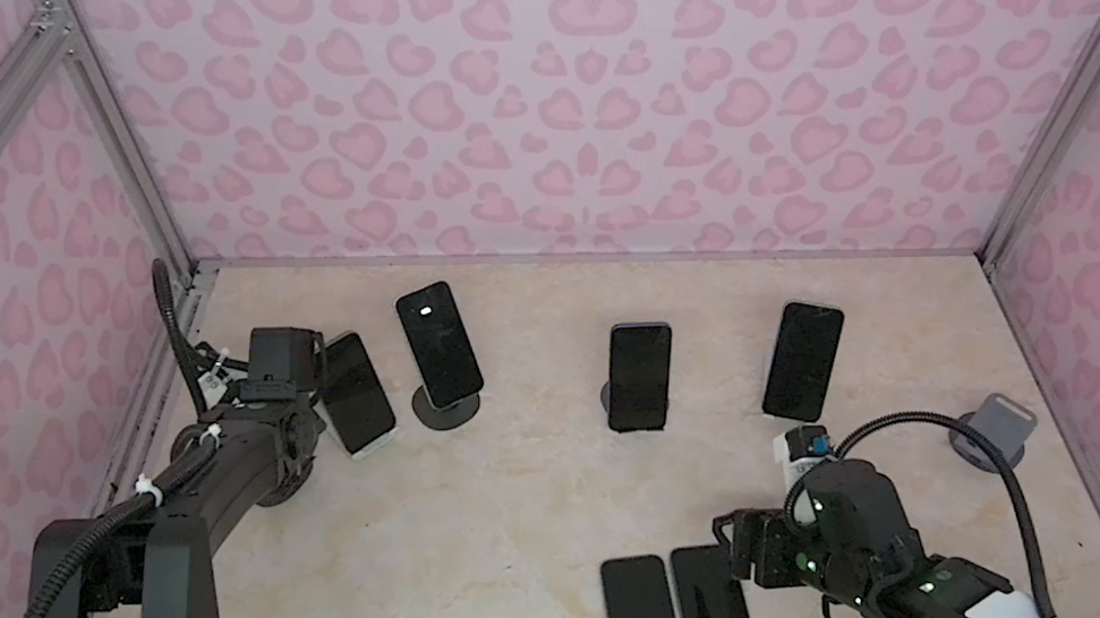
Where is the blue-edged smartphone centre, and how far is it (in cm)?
(640, 353), 97.6 cm
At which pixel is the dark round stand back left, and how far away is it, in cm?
(450, 418), 104.4 cm
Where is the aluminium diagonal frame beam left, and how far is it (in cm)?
(37, 49), 88.1 cm
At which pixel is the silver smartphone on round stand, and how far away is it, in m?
(431, 319), 0.974 m
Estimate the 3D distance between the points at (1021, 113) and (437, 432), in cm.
84.9
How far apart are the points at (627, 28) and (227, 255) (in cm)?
66.7
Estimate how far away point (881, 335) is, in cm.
116.0
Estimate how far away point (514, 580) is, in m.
0.925
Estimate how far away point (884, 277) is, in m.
1.216
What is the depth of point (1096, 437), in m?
1.072
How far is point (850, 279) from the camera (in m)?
1.219
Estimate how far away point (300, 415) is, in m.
0.709
